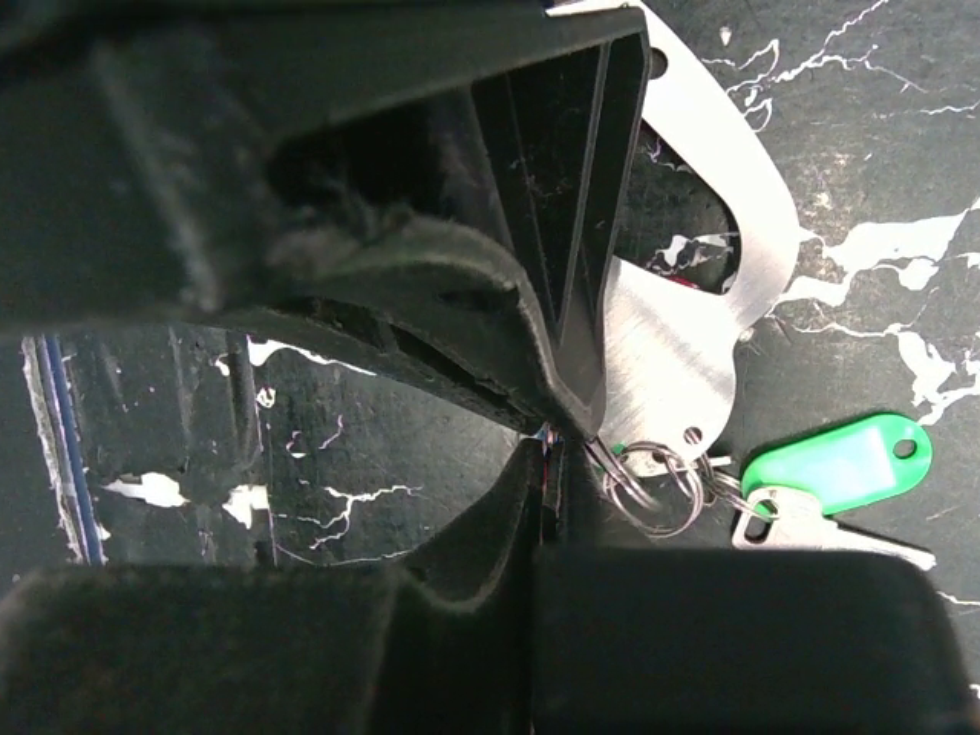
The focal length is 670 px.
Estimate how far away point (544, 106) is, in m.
0.097
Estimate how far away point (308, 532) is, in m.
0.209
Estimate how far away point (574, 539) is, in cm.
8.7
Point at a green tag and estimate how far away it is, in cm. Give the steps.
Location: (861, 463)
Edges: (824, 432), (850, 509)
Apparent size = √((850 - 824)² + (509 - 432)²) = 81 px
Physical size ≈ 2.2 cm
Depth = focal length × physical size / apparent size = 670 × 2.2 / 81 = 18.2 cm
